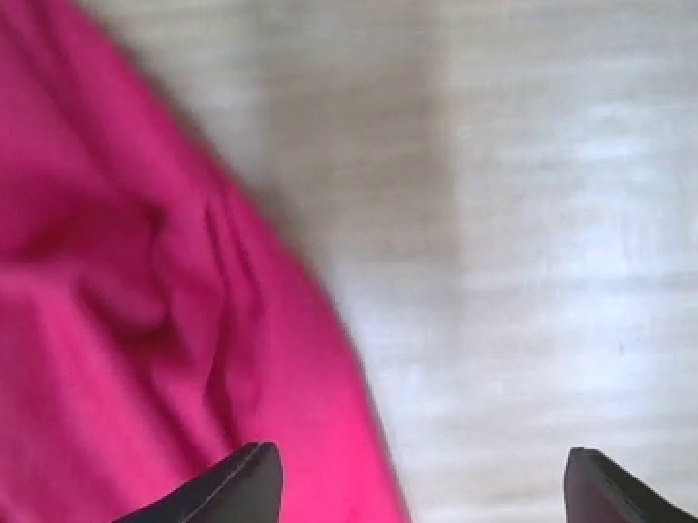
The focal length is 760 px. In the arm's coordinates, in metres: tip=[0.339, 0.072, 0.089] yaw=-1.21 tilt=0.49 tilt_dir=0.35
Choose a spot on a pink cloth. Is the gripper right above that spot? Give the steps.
Pink cloth: pixel (61, 314)
Where the gripper would land: (420, 337)
Gap right in the image ≈ -0.098 m
Gap up in the image ≈ 0.010 m
Image right, in the arm's axes = (cos(yaw), sin(yaw)) = (cos(-1.21), sin(-1.21)) = (0.353, -0.936)
Image up, in the arm's axes = (-sin(yaw), cos(yaw)) = (0.936, 0.353)
Move = gap right × image right + gap up × image up = -0.098 × (0.353, -0.936) + 0.010 × (0.936, 0.353) = (-0.025, 0.095) m
Target = tip + move = (0.339, 0.072) + (-0.025, 0.095) = (0.314, 0.167) m
Distance to move = √((-0.025)² + 0.095²) = 0.098 m
Lined up (within 0.02 m)? 0.098 ≥ 0.02, so no
